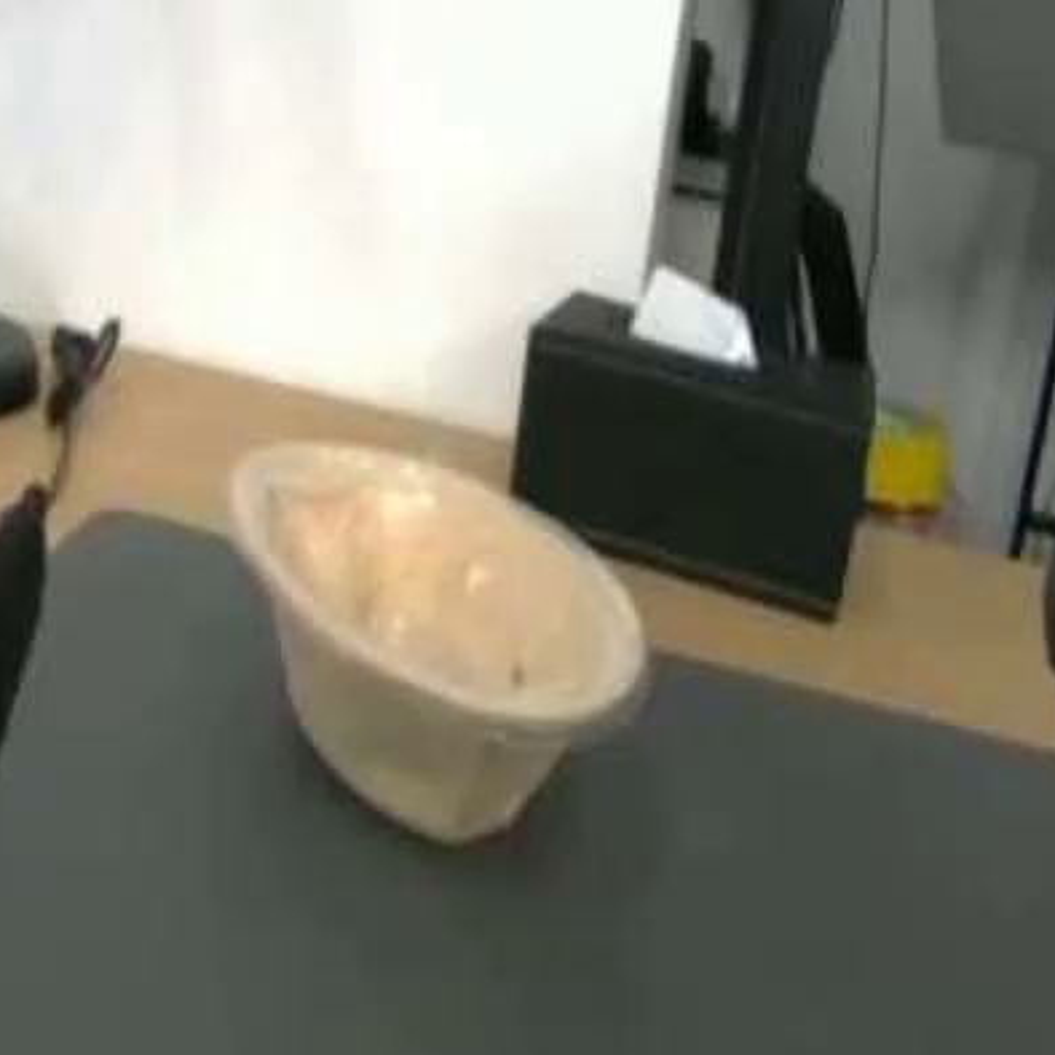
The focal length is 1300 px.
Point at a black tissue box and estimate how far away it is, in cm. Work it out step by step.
Location: (713, 472)
Opposite edges: (519, 407), (861, 497)
Size in pixels = sqrt((861 - 519)^2 + (497 - 407)^2) = 354 px
Actual size ≈ 19.6 cm
Distance = focal length * actual size / size in pixels = 1300 * 19.6 / 354 = 72.0 cm
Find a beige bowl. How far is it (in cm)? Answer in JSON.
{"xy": [491, 619], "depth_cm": 56.0}
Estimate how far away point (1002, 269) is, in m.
3.138
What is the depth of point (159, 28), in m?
0.938
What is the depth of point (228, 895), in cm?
45.1
